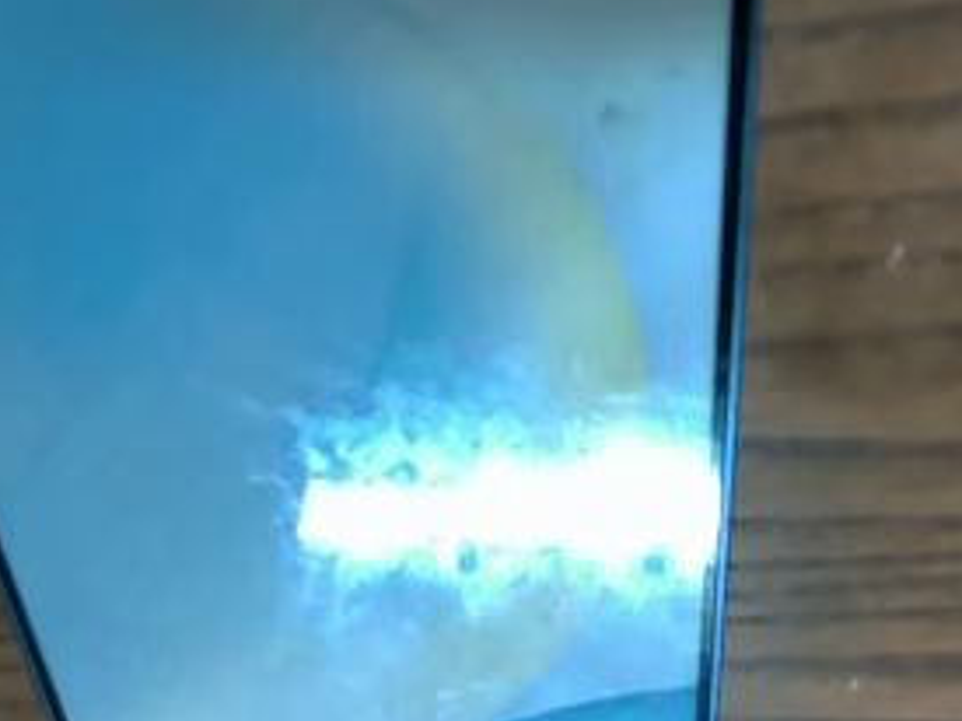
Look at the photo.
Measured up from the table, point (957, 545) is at 0.000 m.
